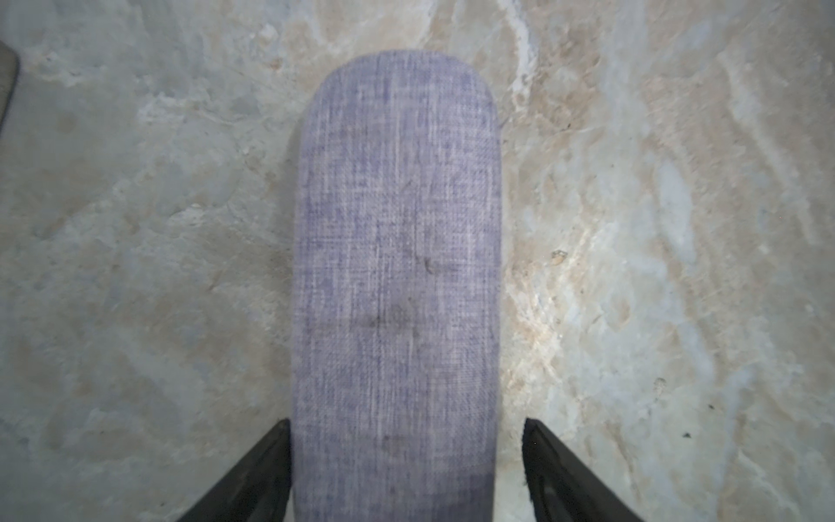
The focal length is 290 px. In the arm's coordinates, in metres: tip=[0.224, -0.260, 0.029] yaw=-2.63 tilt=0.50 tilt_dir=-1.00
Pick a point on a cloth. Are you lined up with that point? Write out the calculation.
Cloth: pixel (398, 252)
Where the gripper would land: (412, 431)
Error right in the image: about -0.002 m
Error up in the image: about 0.053 m
Image right, in the arm's axes = (cos(yaw), sin(yaw)) = (cos(-2.63), sin(-2.63)) = (-0.872, -0.490)
Image up, in the arm's axes = (-sin(yaw), cos(yaw)) = (0.490, -0.872)
Move = error right * image right + error up * image up = -0.002 * (-0.872, -0.490) + 0.053 * (0.490, -0.872) = (0.028, -0.045) m
Goal = tip + move = (0.224, -0.260) + (0.028, -0.045) = (0.252, -0.305) m
Distance to move = sqrt(0.028^2 + (-0.045)^2) = 0.053 m
Lined up (within 0.02 m)? 0.053 >= 0.02, so no
